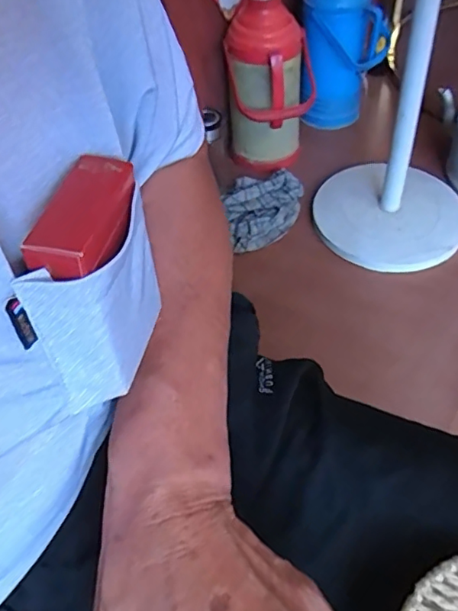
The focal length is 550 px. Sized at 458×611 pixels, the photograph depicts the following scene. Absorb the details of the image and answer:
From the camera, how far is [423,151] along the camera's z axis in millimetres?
1302

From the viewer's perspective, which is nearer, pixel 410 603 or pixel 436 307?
pixel 410 603

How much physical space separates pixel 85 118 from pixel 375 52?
1217mm

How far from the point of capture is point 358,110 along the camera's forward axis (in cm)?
127.7

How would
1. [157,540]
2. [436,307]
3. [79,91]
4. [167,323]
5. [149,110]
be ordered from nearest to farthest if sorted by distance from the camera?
[79,91], [157,540], [149,110], [167,323], [436,307]

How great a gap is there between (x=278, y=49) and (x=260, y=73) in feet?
0.191

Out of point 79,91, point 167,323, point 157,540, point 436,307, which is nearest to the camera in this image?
point 79,91

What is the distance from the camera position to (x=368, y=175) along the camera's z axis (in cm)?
114.9

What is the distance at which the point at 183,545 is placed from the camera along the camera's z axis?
0.240 metres

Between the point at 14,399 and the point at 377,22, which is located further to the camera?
the point at 377,22

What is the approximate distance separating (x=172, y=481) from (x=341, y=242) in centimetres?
86.9

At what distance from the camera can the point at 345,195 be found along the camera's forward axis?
1.131 meters

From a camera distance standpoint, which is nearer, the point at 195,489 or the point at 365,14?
the point at 195,489

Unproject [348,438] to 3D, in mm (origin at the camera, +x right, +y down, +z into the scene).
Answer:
(75, 83, 346)

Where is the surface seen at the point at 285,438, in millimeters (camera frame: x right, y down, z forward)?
(36, 85, 357)

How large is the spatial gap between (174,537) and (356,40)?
3.877 ft

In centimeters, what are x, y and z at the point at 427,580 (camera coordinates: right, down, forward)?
(10.1, 14.0, 28.4)

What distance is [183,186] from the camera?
34.5cm

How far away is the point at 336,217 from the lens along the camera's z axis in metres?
1.102

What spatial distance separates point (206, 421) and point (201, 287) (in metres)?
0.079

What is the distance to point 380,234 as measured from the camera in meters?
1.070

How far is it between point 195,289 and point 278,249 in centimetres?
78.7

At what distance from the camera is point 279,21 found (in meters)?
1.009
